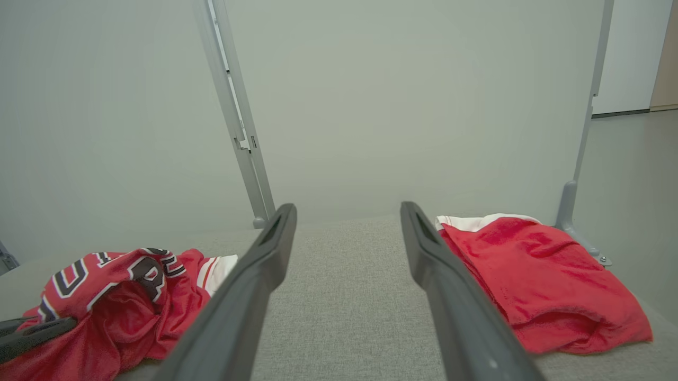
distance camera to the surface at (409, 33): 66.5 cm
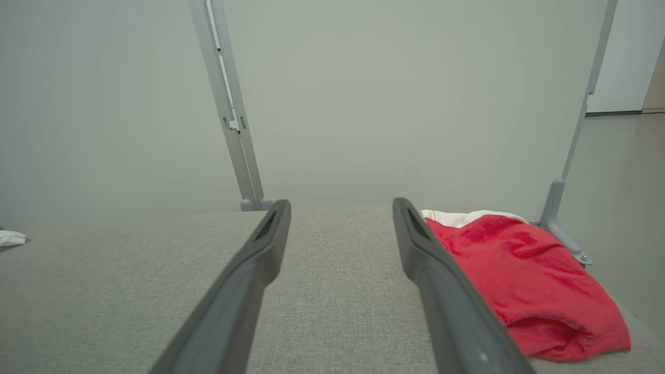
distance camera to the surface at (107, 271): 35.4 cm
